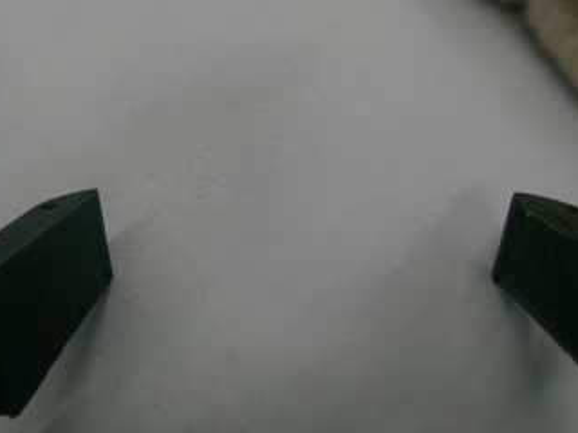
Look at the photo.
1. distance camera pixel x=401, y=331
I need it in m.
About 0.093 m.
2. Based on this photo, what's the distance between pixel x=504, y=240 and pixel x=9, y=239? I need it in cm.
About 9.2 cm.
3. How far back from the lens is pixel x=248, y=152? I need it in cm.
About 11.0 cm.
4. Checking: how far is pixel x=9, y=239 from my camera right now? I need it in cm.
About 6.2 cm.
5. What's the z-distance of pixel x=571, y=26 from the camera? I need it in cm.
About 12.0 cm.
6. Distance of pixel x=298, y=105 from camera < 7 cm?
No.
